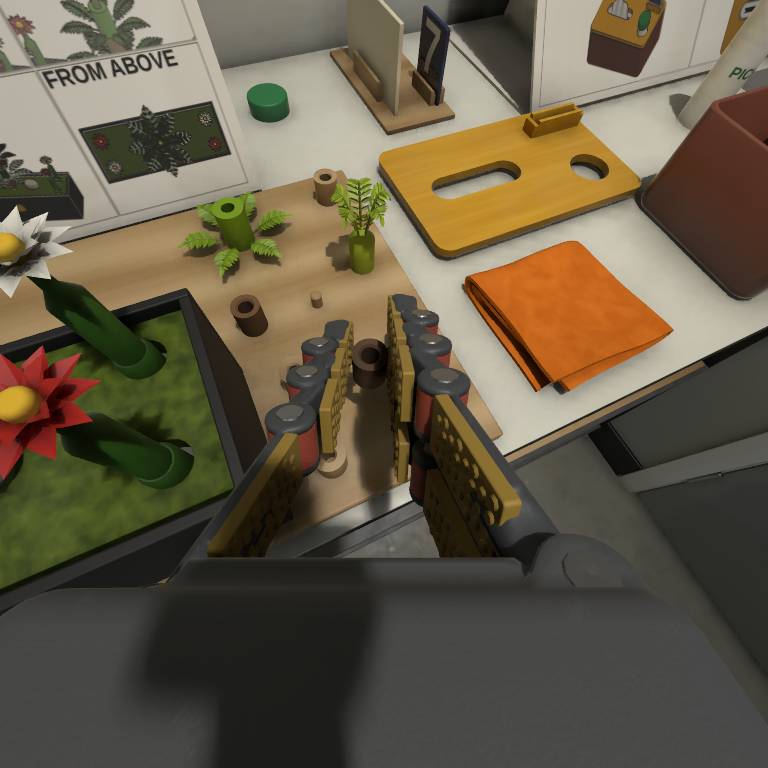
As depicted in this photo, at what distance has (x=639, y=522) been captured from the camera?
41.19 inches

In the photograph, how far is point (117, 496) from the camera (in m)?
0.132

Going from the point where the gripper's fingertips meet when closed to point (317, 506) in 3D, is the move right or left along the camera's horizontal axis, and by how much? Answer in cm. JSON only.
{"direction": "left", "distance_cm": 3.0}

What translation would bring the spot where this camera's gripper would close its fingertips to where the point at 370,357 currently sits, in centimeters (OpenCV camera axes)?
(-0.1, 0.0, 2.5)

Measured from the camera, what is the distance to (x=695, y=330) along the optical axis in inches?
10.84

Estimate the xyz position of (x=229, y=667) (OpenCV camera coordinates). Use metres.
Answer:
(-0.016, 0.030, 0.040)

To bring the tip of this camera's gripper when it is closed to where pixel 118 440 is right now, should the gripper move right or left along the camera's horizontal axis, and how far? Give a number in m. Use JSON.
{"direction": "left", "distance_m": 0.067}

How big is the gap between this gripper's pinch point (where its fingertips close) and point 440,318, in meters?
0.118

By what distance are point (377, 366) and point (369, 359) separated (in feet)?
0.060

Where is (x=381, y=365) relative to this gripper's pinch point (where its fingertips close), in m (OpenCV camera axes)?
(0.005, 0.005, 0.010)

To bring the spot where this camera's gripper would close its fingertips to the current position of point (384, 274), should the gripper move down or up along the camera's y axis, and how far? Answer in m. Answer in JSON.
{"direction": "up", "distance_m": 0.067}

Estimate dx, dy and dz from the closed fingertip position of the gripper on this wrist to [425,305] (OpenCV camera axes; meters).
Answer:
(0.037, -0.045, 0.107)

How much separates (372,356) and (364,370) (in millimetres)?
17

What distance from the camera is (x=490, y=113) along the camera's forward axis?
1.239 ft

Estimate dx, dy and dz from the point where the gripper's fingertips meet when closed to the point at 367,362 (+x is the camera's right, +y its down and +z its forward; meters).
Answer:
(-0.002, 0.002, 0.029)

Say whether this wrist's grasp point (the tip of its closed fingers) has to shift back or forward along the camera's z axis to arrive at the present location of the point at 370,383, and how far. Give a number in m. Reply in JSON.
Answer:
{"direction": "forward", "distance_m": 0.021}

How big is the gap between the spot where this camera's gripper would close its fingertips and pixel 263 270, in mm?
148

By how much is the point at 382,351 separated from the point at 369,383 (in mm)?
19

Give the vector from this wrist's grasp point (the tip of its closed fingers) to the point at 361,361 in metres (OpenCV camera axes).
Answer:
(-0.004, 0.003, 0.010)

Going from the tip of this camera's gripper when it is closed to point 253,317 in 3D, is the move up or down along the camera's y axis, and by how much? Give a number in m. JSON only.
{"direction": "up", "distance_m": 0.028}
